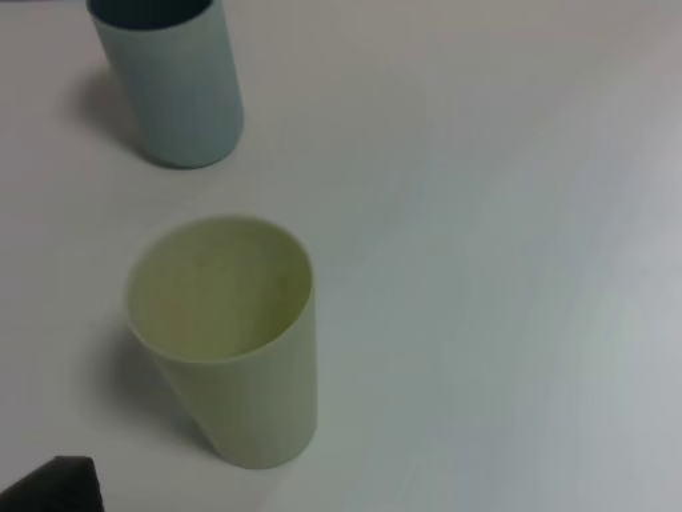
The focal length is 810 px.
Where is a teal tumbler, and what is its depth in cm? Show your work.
Pixel: (171, 79)
Edge pixels: (122, 88), (233, 65)
Size in the image = sqrt((233 - 122)**2 + (88 - 65)**2) = 113 px
Actual size ~ 6.3 cm
Distance = focal length * actual size / size in the image = 810 * 6.3 / 113 = 45.2 cm
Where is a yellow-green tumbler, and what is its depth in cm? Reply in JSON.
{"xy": [235, 340], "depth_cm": 38.8}
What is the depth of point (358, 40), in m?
0.601
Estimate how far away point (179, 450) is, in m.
0.404
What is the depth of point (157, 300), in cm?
33.5
